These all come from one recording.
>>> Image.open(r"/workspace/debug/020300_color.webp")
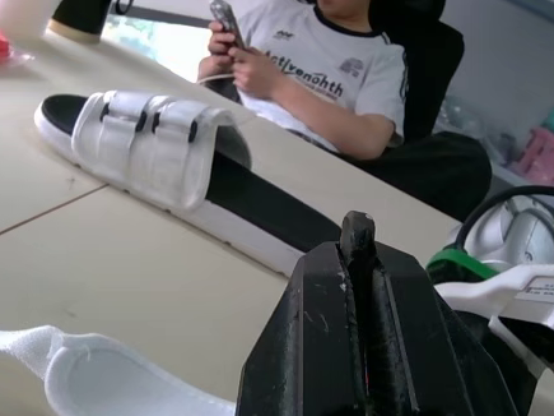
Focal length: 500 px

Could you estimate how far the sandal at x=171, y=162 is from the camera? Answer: 36.2 cm
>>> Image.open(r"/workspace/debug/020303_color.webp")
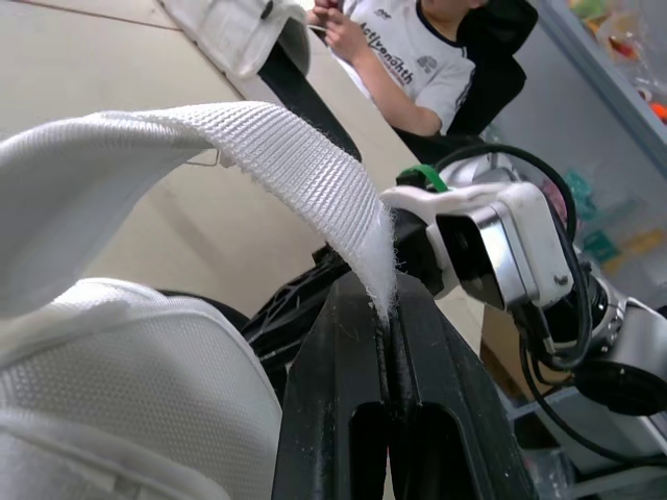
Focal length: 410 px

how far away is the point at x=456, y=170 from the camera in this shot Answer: 24.1 cm
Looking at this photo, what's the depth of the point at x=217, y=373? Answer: 11.7 cm
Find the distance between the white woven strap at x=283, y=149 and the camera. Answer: 6.9 cm
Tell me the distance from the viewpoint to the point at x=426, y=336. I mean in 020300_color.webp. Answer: 6.4 cm
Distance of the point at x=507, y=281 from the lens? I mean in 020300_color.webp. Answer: 20.1 cm
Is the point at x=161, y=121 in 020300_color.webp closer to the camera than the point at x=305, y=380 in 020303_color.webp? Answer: no
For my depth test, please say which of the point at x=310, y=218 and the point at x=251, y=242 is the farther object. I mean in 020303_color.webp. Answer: the point at x=251, y=242
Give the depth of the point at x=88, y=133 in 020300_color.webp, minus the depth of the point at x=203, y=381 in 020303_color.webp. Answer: 25.1 cm
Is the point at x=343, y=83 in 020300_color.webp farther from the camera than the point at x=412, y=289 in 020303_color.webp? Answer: yes
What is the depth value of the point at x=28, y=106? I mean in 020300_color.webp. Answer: 42.7 cm
